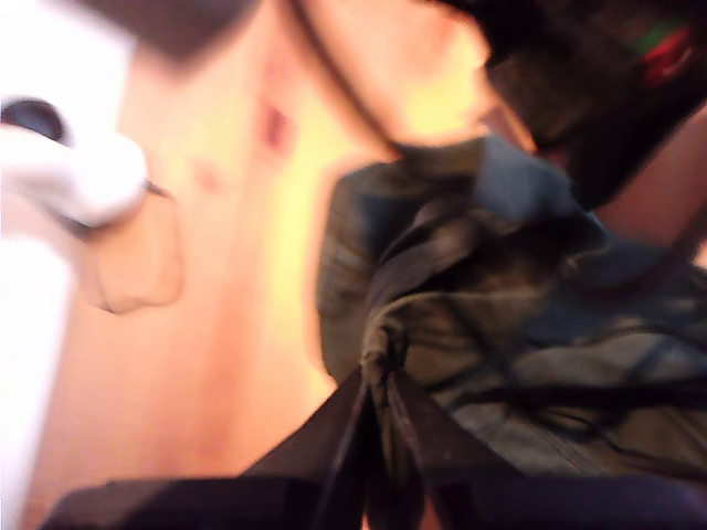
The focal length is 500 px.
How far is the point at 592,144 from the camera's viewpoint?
141 millimetres

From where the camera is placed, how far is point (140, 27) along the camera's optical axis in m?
0.49

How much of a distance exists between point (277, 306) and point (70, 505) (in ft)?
0.93

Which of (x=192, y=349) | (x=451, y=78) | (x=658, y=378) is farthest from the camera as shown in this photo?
(x=192, y=349)

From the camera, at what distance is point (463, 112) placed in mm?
297

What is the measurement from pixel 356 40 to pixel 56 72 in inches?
11.56

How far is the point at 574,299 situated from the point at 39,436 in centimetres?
45.7

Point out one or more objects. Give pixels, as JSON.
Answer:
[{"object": "underwear", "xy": [496, 342]}]

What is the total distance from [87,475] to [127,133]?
0.30m

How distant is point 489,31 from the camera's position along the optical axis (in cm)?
15.0

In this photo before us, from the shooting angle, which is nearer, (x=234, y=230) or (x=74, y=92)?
(x=234, y=230)

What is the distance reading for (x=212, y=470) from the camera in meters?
0.34

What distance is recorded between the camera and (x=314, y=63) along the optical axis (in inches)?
14.42

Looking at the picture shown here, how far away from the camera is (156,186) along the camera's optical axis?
431 millimetres

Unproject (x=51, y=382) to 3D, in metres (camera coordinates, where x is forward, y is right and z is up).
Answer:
(0.449, -0.281, -0.096)

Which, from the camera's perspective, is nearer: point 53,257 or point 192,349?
point 192,349

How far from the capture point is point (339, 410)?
0.10 m

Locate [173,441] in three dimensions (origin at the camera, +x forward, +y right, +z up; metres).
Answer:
(0.360, -0.137, -0.119)
